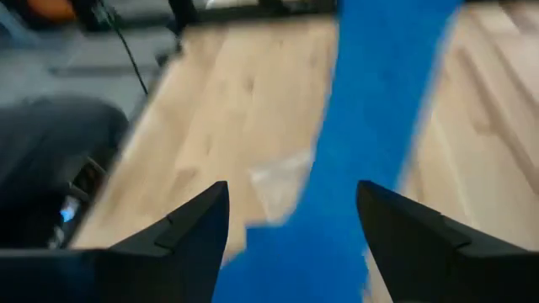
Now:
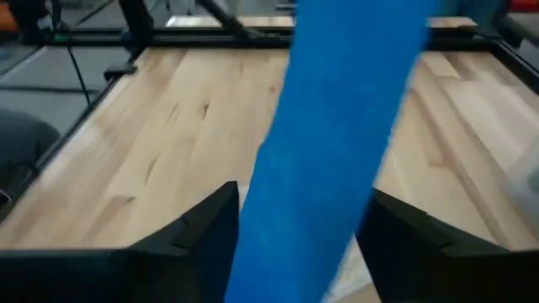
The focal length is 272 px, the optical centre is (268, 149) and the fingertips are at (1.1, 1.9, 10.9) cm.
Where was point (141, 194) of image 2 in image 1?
[203, 168]
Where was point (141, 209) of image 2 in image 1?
[204, 182]
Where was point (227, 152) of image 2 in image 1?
[276, 126]
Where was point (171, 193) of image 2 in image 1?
[229, 166]
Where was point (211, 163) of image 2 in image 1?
[262, 137]
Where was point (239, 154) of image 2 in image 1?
[287, 127]
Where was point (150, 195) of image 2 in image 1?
[211, 169]
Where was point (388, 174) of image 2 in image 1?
[432, 142]
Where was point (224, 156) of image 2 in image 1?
[273, 130]
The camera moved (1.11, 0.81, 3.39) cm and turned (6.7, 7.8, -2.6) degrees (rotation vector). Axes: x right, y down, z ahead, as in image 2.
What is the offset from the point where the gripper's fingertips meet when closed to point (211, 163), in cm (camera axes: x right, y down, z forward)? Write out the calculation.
Same point in image 1: (262, 137)
Lens distortion: small
Corrected for the turn = (262, 137) rotated by (-6.7, -7.8, 2.6) degrees = (224, 168)
Shift in x = 224 - 211 = 13 px
Pixels from centre = 224 - 268 = -44 px
Depth = (focal length * move right - pixels from centre * move ahead) / shift = (272 * 1.11 - (-44) * 3.39) / 13 = (301.92 - (-149.16)) / 13 = 451.08 / 13 = 34.7 cm
Right of the camera = (x - centre x) * depth / focal length = (211 - 268) * 34.7 / 272 = -7.3 cm
Down from the camera = (y - centre y) * depth / focal length = (163 - 149) * 34.7 / 272 = 1.8 cm
Offset = (right, down, depth) - fingertips = (-7.3, 1.8, 34.7) - (1.1, 1.9, 10.9) = (-8.4, -0.1, 23.8) cm
Between the fingers? no
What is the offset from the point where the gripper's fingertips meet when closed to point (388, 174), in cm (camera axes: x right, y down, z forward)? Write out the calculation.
Same point in image 1: (432, 142)
Lens distortion: small
Corrected for the turn = (432, 142) rotated by (-6.7, -7.8, 2.6) degrees = (385, 179)
Shift in y = 179 - 174 = 5 px, too small to triangulate
Estimated depth ~ 33.4 cm
Right of the camera ~ 14.9 cm
Down from the camera ~ 3.1 cm
Offset = (right, down, depth) - fingertips = (14.9, 3.1, 33.4) - (1.1, 1.9, 10.9) = (13.8, 1.2, 22.5) cm
Between the fingers? no
